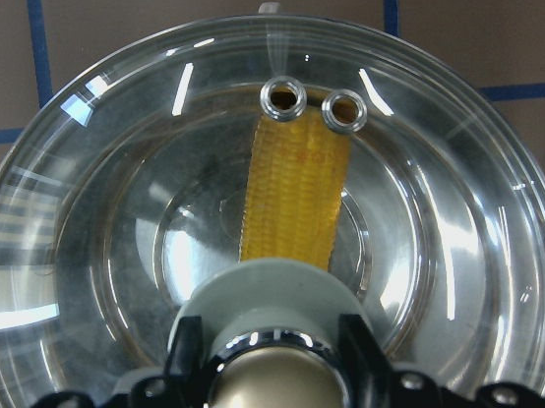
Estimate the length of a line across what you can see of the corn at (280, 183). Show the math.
Real size ≈ 4.8 cm
Edges: (247, 179), (340, 192)
Size in the image = √((340 − 247)² + (192 − 179)²) = 94 px
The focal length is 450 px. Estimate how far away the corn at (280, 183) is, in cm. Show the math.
Depth = focal length × real size ÷ size in the image = 450 × 4.8 ÷ 94 = 23.0 cm
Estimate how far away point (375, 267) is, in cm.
28.0
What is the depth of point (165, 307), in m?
0.28
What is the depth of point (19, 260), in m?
0.19
